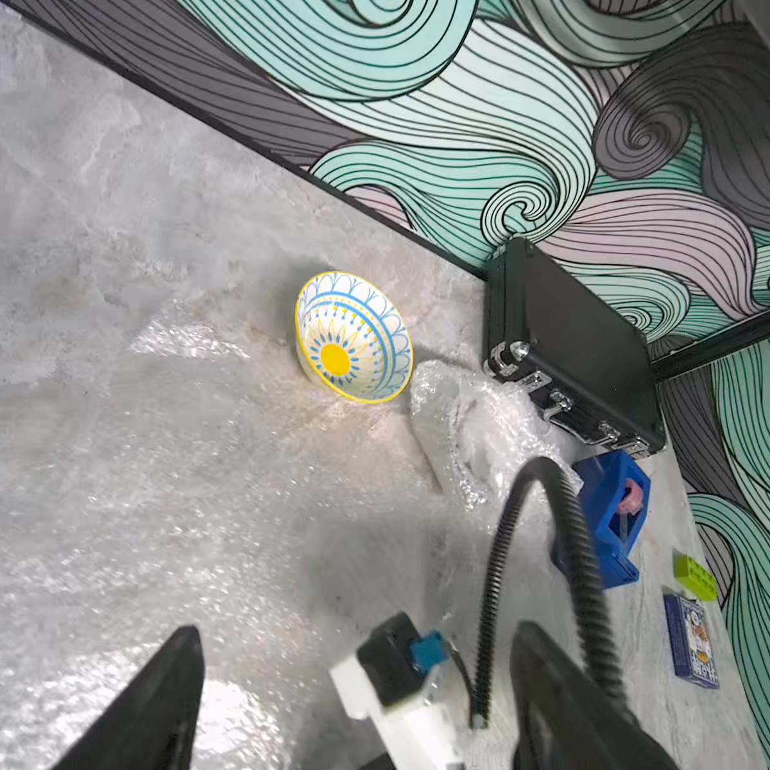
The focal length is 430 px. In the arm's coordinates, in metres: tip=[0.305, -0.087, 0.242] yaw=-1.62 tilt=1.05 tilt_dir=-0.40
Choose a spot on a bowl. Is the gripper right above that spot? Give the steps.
Bowl: at (354, 343)
Where the gripper would land: (168, 632)
Error right in the picture ≈ 0.129 m
Error up in the picture ≈ 0.243 m
Picture right, in the arm's axes = (cos(yaw), sin(yaw)) = (cos(-1.62), sin(-1.62)) = (-0.049, -0.999)
Picture up, in the arm's axes = (-sin(yaw), cos(yaw)) = (0.999, -0.049)
Move = error right * picture right + error up * picture up = 0.129 * (-0.049, -0.999) + 0.243 * (0.999, -0.049) = (0.236, -0.141) m
New position = tip + move = (0.305, -0.087) + (0.236, -0.141) = (0.541, -0.228) m
Distance to move = sqrt(0.236^2 + (-0.141)^2) = 0.275 m
Lined up (within 0.02 m)? 0.275 >= 0.02, so no
